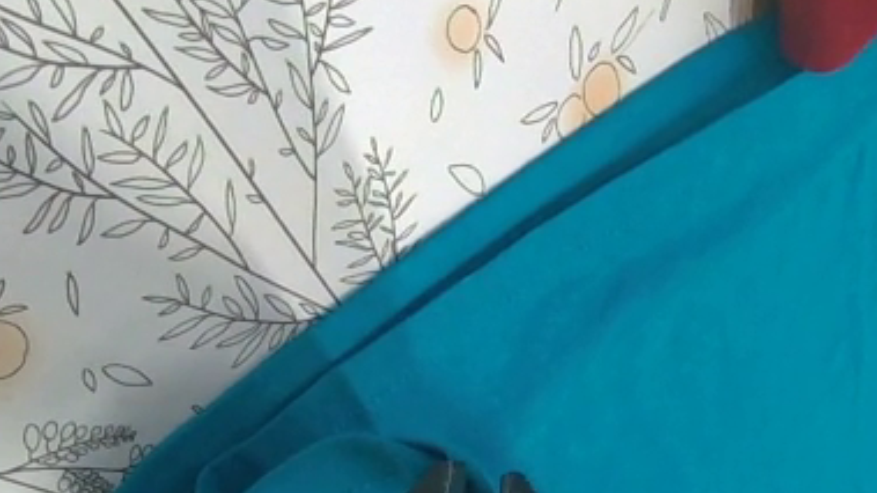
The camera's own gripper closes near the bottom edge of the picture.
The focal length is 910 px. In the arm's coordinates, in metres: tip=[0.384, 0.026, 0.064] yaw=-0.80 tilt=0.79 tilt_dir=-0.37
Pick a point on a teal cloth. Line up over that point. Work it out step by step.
Teal cloth: pixel (716, 320)
Spot straight below the gripper: (328, 379)
Offset right in the image ~ 0.132 m
Offset up in the image ~ -0.036 m (measured parallel to the ground, though from here the point appears above the landing spot)
Image right, in the arm's axes = (cos(yaw), sin(yaw)) = (cos(-0.80), sin(-0.80)) = (0.697, -0.717)
Image up, in the arm's axes = (-sin(yaw), cos(yaw)) = (0.717, 0.697)
Move = offset right * image right + offset up * image up = 0.132 * (0.697, -0.717) + (-0.036) * (0.717, 0.697) = (0.066, -0.120) m
New position = tip + move = (0.384, 0.026) + (0.066, -0.120) = (0.450, -0.094) m
Distance to move = sqrt(0.066**2 + (-0.120)**2) = 0.137 m
Lined up already (within 0.02 m)? 0.137 >= 0.02, so no
